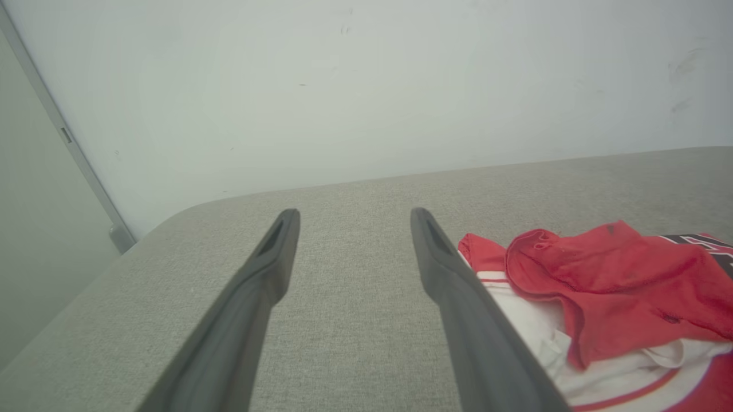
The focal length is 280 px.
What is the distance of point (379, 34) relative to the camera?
1.838 feet

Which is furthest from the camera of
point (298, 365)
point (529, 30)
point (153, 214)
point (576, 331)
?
point (153, 214)

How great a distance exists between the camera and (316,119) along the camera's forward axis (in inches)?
25.37

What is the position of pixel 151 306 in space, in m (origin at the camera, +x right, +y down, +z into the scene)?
(-0.231, 0.119, 0.290)

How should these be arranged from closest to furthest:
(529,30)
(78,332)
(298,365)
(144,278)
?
(298,365), (78,332), (144,278), (529,30)

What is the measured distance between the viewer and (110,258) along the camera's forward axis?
0.757 metres

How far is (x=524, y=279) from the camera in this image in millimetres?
215

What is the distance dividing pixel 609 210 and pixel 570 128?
1.384 feet

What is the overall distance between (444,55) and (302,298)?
54.8cm

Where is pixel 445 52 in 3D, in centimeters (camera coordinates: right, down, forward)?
(16.6, -29.9, 57.4)

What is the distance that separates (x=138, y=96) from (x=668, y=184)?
3.273 feet

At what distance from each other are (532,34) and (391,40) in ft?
0.945

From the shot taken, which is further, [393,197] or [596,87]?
[596,87]

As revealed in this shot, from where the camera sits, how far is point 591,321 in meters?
0.162

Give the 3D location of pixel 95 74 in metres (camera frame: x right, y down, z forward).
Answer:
(-0.620, -0.282, 0.605)

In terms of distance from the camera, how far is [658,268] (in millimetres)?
186

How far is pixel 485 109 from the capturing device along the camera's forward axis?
62.6cm

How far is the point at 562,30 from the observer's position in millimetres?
550

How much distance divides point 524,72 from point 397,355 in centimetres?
62.8

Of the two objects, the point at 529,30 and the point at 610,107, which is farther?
the point at 610,107

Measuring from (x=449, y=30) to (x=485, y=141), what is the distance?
26.0 centimetres

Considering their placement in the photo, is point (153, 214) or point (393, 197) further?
point (153, 214)

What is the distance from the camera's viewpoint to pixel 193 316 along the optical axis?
26.9 cm
